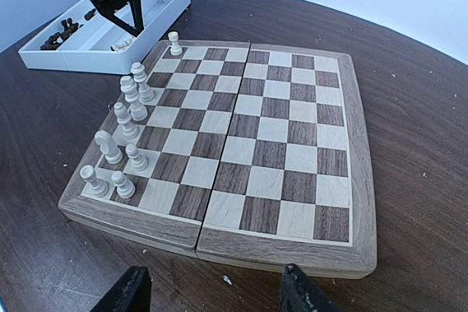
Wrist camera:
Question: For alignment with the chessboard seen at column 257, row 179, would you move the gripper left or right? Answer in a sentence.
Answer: The chessboard seen at column 257, row 179 lies to the gripper's right.

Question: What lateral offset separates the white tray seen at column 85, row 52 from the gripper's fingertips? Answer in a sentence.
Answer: The sideways correction needed to align the end effector with the white tray seen at column 85, row 52 is 0.194 m to the left.

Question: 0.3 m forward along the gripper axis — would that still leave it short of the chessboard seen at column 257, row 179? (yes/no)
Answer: no

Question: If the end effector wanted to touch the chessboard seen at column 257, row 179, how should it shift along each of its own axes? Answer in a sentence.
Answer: The hand-frame displacement from the fingertips to the chessboard seen at column 257, row 179 is 0.039 m to the right, 0.046 m down and 0.137 m forward.

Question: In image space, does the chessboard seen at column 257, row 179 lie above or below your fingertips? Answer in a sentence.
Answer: The chessboard seen at column 257, row 179 appears above the fingertips in the picture.

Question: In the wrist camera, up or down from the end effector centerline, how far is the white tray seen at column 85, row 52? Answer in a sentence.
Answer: In the eye-in-hand camera, the up/down gap between the gripper's aim and the white tray seen at column 85, row 52 is 0.040 m up.

